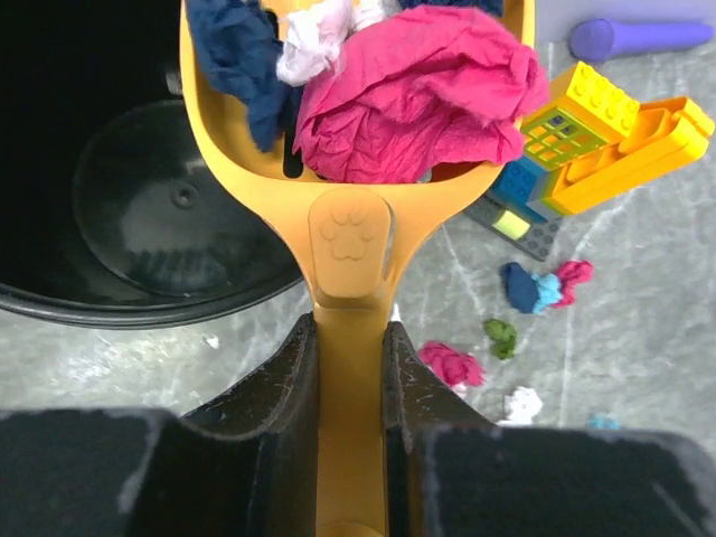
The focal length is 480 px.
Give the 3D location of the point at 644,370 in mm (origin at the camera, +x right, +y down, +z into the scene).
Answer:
(349, 124, 567)

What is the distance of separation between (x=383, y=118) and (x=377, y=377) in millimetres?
72

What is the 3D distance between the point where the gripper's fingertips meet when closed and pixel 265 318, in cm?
32.0

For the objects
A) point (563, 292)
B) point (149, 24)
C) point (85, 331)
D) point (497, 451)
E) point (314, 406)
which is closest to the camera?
point (497, 451)

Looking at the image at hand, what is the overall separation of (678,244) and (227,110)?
2.119 ft

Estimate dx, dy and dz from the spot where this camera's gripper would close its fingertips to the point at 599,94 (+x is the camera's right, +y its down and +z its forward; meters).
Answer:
(0.181, -0.149, 0.205)

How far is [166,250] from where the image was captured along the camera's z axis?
43.7 cm

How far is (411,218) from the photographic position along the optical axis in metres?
0.13

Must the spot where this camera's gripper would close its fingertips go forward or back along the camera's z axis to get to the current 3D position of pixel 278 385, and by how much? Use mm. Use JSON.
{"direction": "back", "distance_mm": 56}

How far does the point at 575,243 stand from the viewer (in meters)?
0.56

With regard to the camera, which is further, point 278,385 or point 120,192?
point 120,192

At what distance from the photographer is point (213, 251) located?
0.45m

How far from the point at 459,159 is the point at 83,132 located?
37.8cm

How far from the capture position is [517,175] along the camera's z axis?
465 millimetres

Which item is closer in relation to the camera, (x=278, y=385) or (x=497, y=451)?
(x=497, y=451)

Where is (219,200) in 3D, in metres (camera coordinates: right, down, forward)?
(-0.128, -0.063, 0.454)

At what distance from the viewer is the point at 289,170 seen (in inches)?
5.98

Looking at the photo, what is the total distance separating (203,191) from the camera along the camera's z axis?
0.45 metres

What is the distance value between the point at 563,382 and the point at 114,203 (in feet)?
1.62

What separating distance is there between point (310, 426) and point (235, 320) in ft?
1.29

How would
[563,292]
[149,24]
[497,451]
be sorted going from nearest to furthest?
[497,451] → [149,24] → [563,292]

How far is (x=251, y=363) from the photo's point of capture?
448mm

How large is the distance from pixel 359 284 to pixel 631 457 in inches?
3.48

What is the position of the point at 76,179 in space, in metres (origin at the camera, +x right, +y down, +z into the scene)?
(-0.240, -0.076, 0.420)

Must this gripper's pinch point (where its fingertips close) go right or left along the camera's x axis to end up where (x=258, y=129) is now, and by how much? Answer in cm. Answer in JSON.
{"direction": "left", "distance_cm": 3.0}

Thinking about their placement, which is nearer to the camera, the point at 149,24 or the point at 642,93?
the point at 149,24

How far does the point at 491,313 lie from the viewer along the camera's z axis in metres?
0.52
